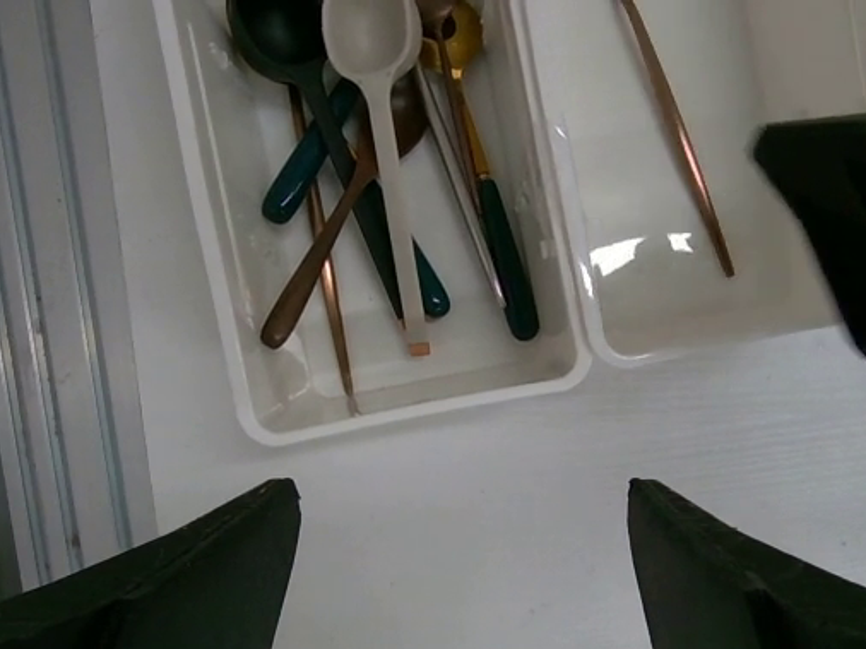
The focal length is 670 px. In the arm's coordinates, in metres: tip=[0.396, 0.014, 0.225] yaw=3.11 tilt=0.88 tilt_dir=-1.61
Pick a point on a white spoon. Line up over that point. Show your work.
White spoon: pixel (370, 35)
Where the gripper would land: (470, 446)
Offset right in the image ≈ -0.045 m
Offset up in the image ≈ 0.195 m
Image right, in the arm's axes = (cos(yaw), sin(yaw)) = (cos(3.11), sin(3.11)) = (-1.000, 0.032)
Image up, in the arm's axes = (-sin(yaw), cos(yaw)) = (-0.032, -1.000)
Move = offset right · image right + offset up · image up = -0.045 · (-1.000, 0.032) + 0.195 · (-0.032, -1.000) = (0.039, -0.196) m
Target = tip + move = (0.396, 0.014) + (0.039, -0.196) = (0.435, -0.182) m
Length of the move = √(0.039² + (-0.196)²) = 0.200 m
Lined up to begin with (within 0.02 m)? 0.200 ≥ 0.02, so no
